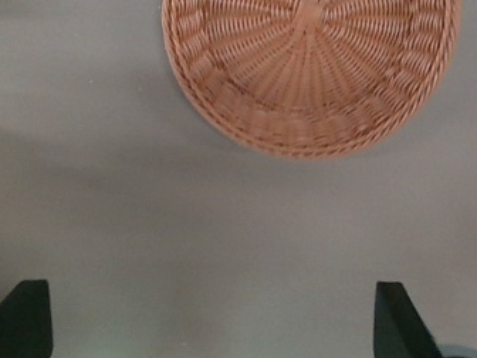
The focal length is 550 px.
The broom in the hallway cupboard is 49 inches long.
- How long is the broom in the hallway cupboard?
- The broom is 49 inches long.
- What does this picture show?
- A round woven wicker item, partly cut off by the top edge, sits on a plain greyish surface, with dark gripper fingers at the bottom corners.
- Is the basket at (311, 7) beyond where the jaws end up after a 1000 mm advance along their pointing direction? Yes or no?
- No
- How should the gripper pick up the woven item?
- Gently, by its rim.
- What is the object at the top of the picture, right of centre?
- It is a round, shallow wicker basket or tray.
